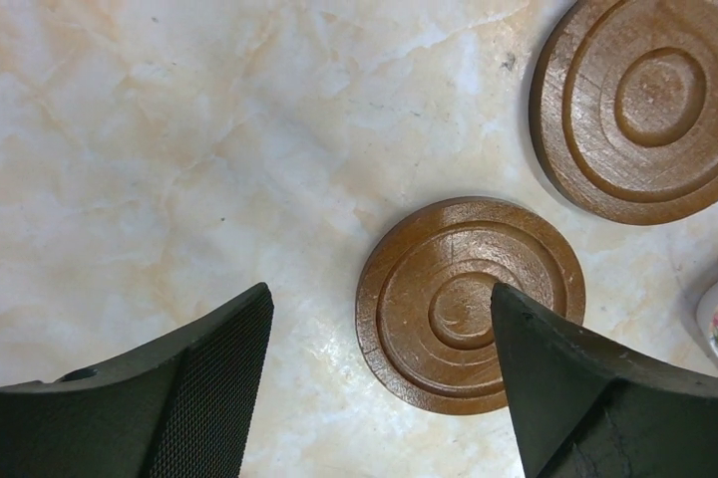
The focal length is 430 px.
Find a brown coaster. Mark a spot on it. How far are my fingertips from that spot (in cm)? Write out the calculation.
Where the fingertips would meet: at (381, 295), depth ≈ 14.9 cm
Brown coaster: at (472, 243), depth ≈ 19.5 cm
Ahead = object depth − fingertip depth = 19.5 − 14.9 = 4.6 cm
Right of the fingertips ≈ 4.1 cm
Down from the fingertips ≈ -1.7 cm
Distance = √(ahead² + right² + down²) = √(4.6² + 4.1² + (-1.7)²) = 6.4 cm
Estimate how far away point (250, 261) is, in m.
0.200
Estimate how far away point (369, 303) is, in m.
0.198
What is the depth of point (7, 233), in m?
0.189
